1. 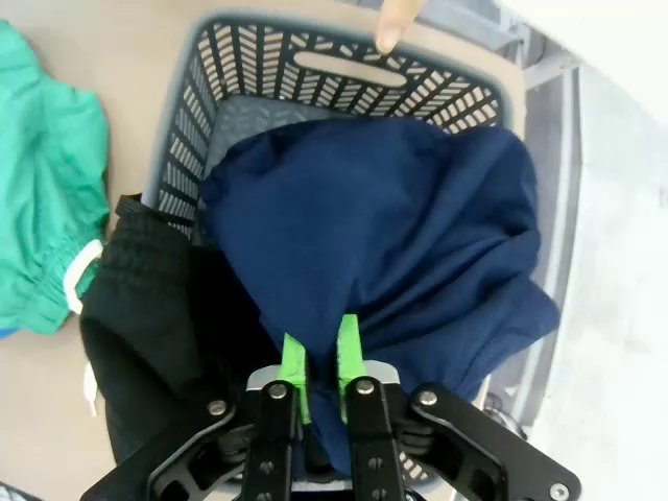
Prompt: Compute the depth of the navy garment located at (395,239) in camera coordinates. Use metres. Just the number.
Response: 0.156

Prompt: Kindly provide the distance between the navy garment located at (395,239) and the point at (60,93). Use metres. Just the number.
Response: 0.318

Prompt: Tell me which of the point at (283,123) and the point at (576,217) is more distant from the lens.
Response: point at (576,217)

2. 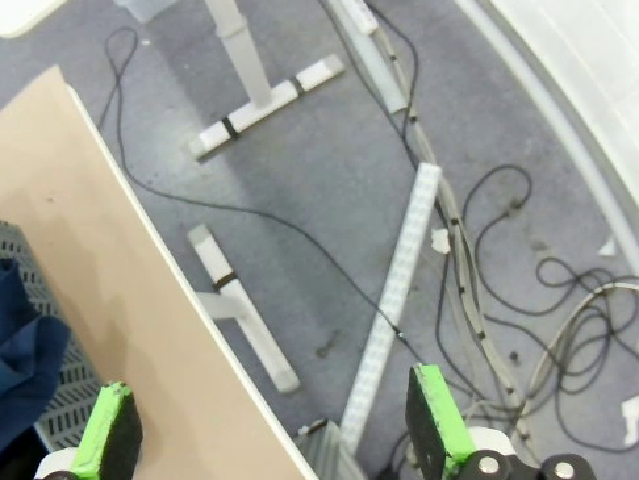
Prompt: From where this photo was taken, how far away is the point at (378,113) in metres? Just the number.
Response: 1.343

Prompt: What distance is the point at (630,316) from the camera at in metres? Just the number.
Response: 1.208

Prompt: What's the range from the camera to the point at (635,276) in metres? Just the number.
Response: 1.218

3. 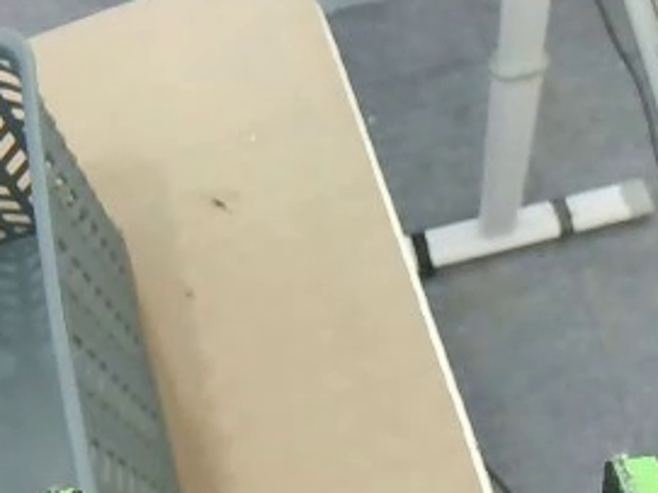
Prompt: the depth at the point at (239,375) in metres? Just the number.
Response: 0.366

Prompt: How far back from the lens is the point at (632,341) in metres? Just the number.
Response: 1.262

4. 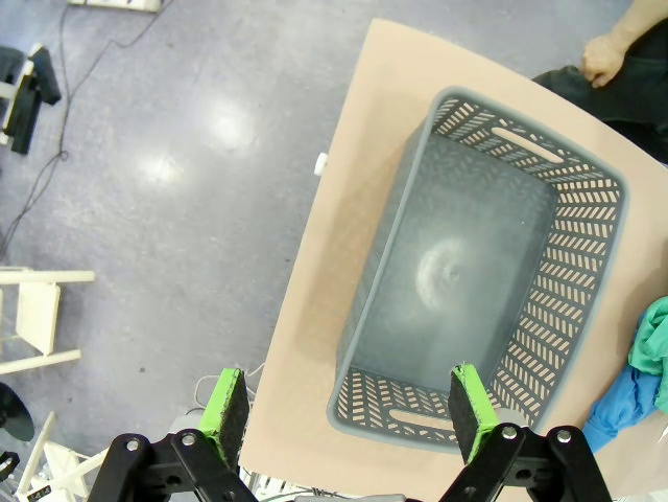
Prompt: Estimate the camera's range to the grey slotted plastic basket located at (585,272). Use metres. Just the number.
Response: 0.323

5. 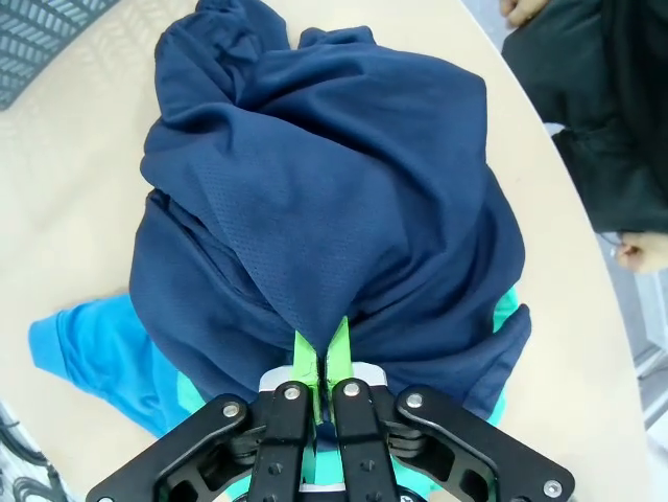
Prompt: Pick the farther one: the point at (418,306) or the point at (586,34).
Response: point at (586,34)

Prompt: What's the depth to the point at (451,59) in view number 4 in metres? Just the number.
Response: 0.384

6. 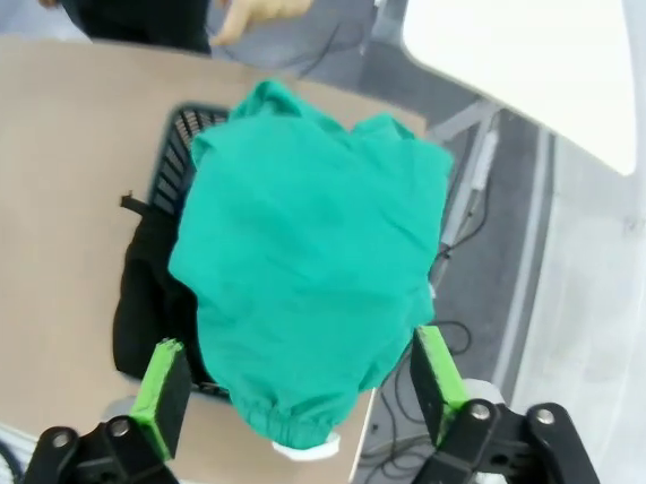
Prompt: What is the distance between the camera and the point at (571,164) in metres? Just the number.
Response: 1.531

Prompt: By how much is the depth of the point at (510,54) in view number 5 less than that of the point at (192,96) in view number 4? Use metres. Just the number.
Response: 0.769

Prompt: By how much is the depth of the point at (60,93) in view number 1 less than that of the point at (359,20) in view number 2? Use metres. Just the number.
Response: 1.100

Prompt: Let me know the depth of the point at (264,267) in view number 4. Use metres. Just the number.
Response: 1.282

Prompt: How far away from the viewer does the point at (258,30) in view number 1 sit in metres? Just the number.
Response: 0.213

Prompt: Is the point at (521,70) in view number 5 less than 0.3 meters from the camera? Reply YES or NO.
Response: NO

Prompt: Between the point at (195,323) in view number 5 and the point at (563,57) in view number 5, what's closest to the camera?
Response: point at (195,323) in view number 5

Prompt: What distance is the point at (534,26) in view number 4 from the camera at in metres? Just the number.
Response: 1.191

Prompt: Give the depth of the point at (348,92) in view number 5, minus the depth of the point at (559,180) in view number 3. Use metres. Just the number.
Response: -1.240

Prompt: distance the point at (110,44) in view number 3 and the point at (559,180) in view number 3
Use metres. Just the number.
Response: 1.060

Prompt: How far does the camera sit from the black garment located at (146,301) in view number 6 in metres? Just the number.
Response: 0.358

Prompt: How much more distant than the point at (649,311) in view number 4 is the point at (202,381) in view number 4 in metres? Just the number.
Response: 0.947

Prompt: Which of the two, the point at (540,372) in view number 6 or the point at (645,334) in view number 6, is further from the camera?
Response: point at (540,372) in view number 6

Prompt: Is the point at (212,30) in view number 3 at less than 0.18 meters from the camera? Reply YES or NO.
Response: NO

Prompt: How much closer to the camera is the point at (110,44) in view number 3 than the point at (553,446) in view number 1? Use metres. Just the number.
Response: 0.765

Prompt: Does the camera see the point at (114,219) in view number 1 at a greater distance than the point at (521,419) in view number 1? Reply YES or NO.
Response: NO

